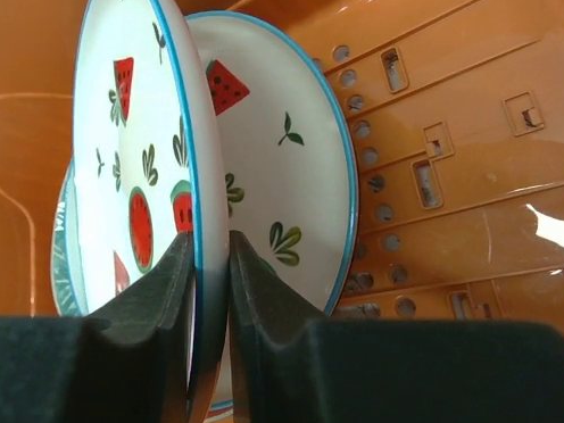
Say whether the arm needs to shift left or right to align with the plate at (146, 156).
Left.

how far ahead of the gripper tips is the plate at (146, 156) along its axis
Approx. 0.060 meters.

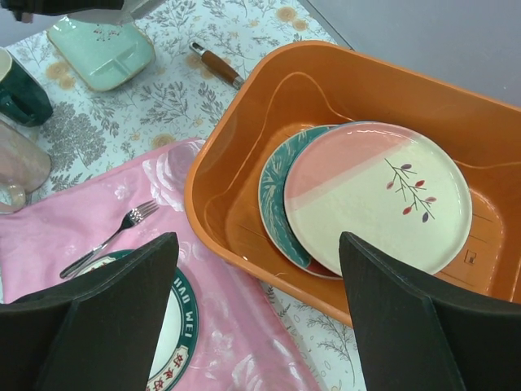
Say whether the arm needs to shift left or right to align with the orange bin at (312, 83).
Right.

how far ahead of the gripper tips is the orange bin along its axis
Approx. 0.307 meters.

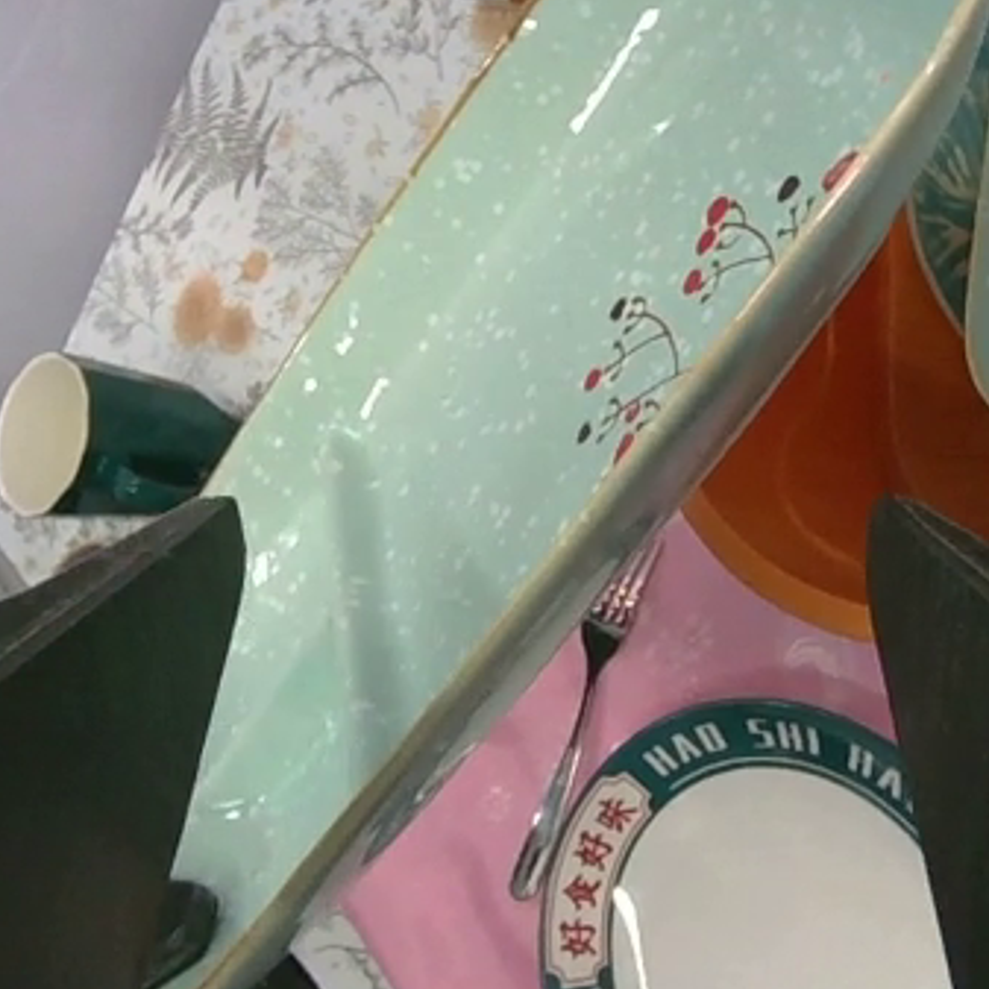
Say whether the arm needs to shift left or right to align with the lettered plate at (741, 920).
Right.

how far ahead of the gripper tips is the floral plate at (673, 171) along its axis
Approx. 0.063 meters.

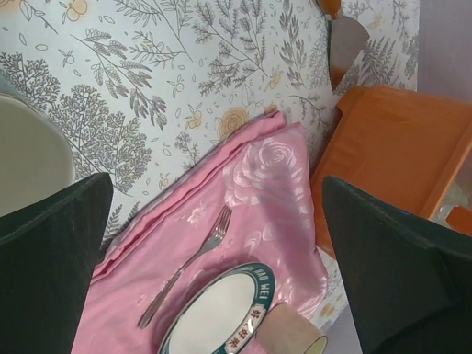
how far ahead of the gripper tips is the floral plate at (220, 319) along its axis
Approx. 0.045 meters.

